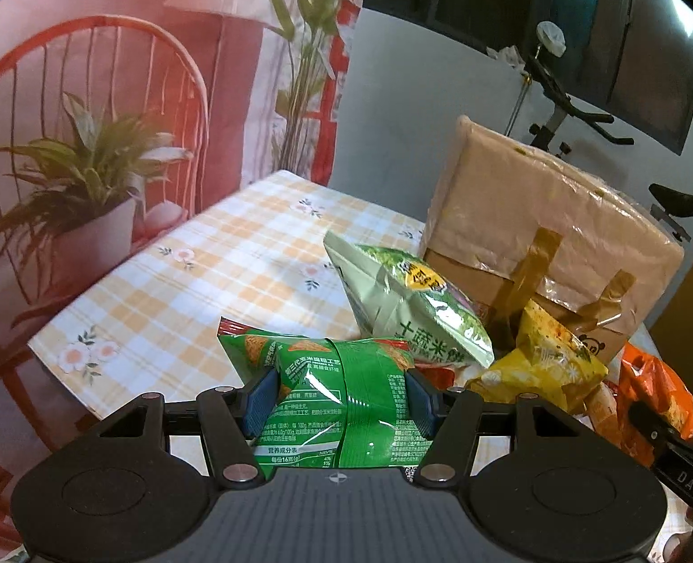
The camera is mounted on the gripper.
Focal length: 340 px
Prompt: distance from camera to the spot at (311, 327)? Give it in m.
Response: 0.35 m.

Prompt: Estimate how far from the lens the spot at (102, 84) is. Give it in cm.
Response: 26 cm.

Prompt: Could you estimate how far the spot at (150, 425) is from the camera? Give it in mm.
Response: 70 mm.

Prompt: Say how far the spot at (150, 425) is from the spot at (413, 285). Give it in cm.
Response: 20 cm.

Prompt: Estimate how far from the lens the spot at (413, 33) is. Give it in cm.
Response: 105 cm.

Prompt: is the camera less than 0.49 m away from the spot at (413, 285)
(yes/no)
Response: Yes.

